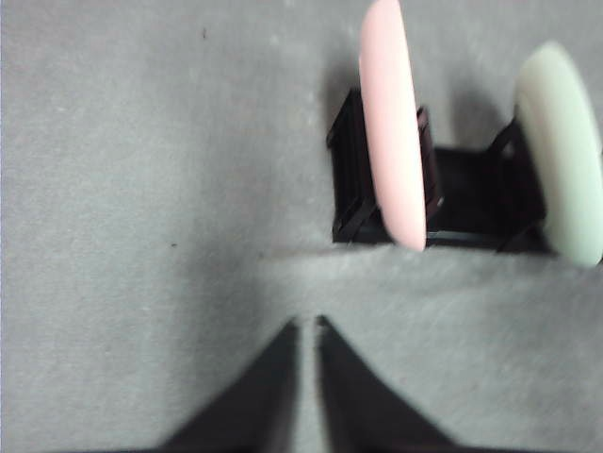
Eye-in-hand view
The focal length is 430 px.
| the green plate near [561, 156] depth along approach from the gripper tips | 208 mm |
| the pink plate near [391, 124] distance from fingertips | 176 mm |
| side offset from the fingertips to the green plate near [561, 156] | 184 mm to the right |
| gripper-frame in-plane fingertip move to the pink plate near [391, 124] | 50 mm to the right and 38 mm up |
